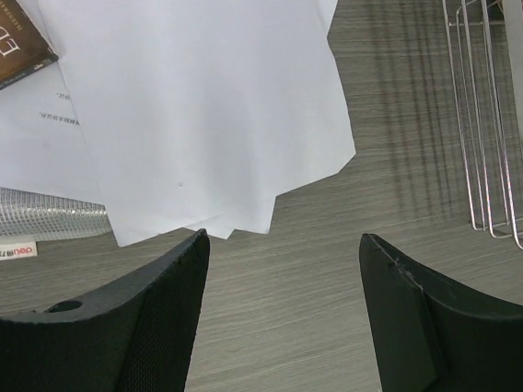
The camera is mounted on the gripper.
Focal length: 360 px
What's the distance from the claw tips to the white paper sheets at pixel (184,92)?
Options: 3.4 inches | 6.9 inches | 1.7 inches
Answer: 6.9 inches
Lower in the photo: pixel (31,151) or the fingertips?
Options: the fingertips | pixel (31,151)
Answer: the fingertips
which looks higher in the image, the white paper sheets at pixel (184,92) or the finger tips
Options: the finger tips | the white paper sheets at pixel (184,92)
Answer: the white paper sheets at pixel (184,92)
